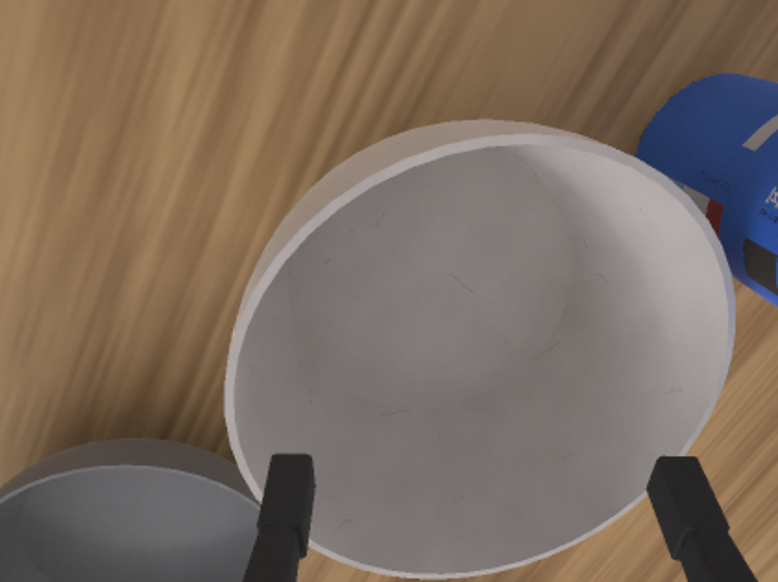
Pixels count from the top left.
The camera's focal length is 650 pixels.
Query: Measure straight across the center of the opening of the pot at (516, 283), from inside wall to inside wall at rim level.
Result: 0.131 meters
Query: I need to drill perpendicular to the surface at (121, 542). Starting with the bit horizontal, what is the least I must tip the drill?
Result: 90°
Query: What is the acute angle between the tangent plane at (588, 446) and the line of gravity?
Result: 10°
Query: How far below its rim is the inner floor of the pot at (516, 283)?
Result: 0.067 meters
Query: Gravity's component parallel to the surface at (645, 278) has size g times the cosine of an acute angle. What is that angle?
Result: 13°
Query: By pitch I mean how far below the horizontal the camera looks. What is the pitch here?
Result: 63°
